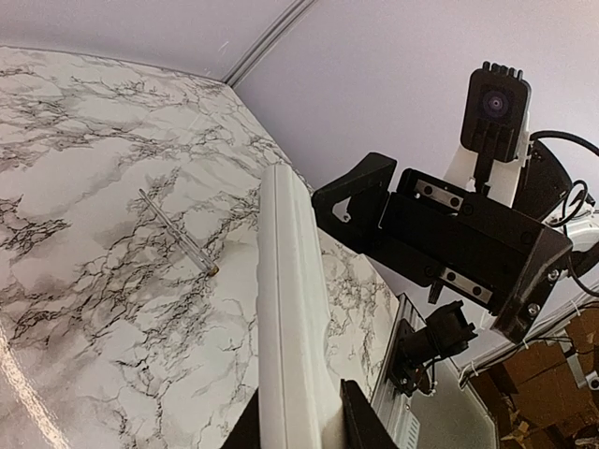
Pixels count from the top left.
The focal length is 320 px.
more remote of the surface at (303, 91) and the surface at (446, 151): The surface at (303, 91)
more remote of the surface at (469, 235) and the surface at (277, 114): The surface at (277, 114)
more remote of the surface at (454, 142) and the surface at (94, 132): The surface at (454, 142)
distance camera to the surface at (190, 98): 22 inches
